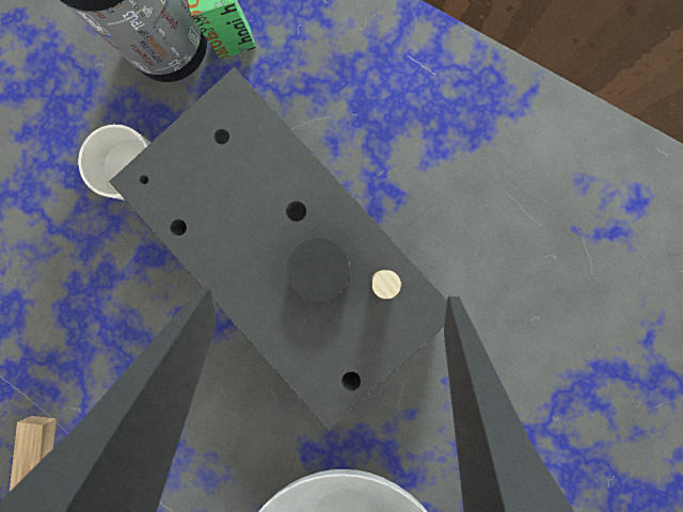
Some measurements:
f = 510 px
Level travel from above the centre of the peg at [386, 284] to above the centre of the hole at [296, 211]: 64mm
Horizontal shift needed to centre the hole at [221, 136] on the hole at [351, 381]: 160mm
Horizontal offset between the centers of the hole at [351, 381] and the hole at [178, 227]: 133mm
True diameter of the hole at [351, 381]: 11mm
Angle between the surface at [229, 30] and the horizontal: 90°
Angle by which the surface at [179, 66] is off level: 89°
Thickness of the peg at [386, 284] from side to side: 13mm
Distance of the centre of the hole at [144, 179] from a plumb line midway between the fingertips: 136mm
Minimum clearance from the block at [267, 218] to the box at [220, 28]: 42mm
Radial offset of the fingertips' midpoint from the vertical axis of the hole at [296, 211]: 53mm
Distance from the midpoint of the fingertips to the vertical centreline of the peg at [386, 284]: 19mm
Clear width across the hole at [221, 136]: 9mm
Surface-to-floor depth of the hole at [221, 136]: 6mm
